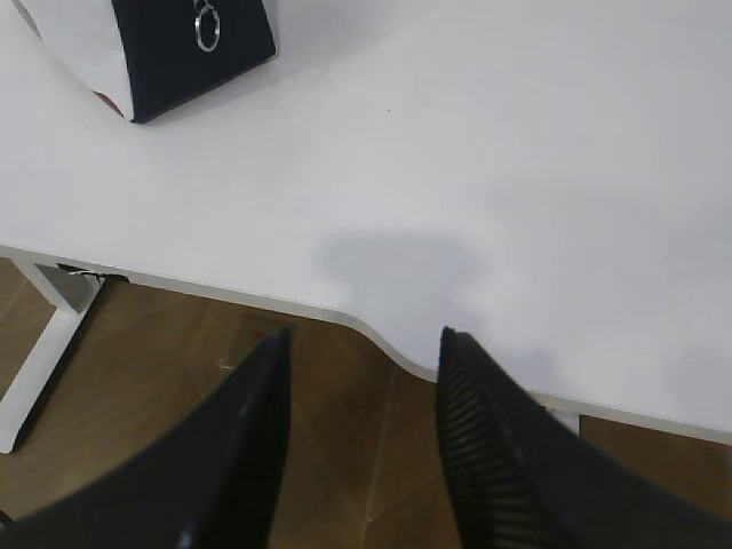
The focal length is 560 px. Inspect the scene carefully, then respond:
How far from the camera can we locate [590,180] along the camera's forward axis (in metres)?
0.400

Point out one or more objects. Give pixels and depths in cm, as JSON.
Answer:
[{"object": "white table leg", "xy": [40, 356], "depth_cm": 112.9}]

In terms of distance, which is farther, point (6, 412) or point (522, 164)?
point (6, 412)

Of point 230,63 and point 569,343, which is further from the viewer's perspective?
point 230,63

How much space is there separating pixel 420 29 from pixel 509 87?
0.102 metres

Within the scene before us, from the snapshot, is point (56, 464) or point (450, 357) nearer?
point (450, 357)

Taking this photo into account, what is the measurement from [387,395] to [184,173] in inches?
32.10

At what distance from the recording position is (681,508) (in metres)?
0.063

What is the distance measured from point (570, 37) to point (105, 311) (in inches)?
42.62

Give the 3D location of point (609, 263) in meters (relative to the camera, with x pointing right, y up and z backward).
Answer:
(0.154, -0.006, -0.361)

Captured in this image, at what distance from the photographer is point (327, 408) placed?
1.104 metres

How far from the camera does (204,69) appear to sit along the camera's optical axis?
417 mm

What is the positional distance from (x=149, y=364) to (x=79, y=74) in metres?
0.849

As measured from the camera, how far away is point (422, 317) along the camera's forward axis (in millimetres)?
337

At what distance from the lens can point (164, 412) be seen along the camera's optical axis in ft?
3.575

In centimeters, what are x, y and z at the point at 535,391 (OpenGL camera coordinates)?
(9.3, -7.7, -31.4)

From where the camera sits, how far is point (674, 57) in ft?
1.570

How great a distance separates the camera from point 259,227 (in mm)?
372
